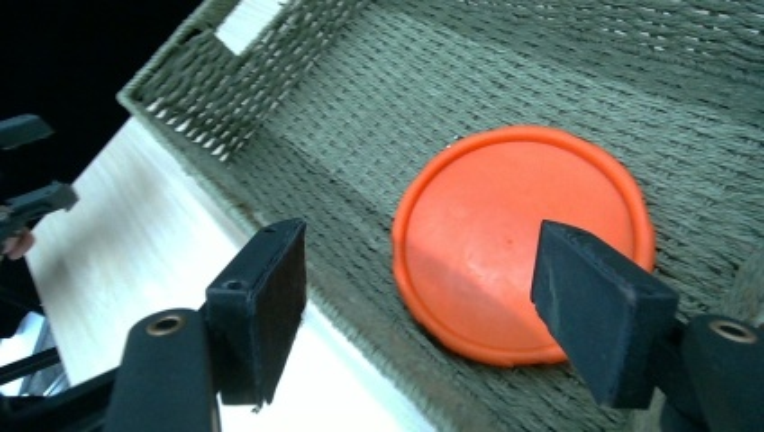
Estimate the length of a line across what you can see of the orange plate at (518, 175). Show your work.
Actual span: about 14.8 cm
Opposite edges: (430, 330), (602, 150)
Span in pixels = sqrt((602 - 430)^2 + (330 - 150)^2) = 249 px
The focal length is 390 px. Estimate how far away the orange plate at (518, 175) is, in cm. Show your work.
Depth = focal length * actual span / span in pixels = 390 * 14.8 / 249 = 23.2 cm
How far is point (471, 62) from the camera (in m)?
0.325
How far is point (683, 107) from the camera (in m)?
0.244
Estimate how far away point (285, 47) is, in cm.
36.5
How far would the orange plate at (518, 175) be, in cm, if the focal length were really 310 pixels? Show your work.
Depth = focal length * actual span / span in pixels = 310 * 14.8 / 249 = 18.4 cm
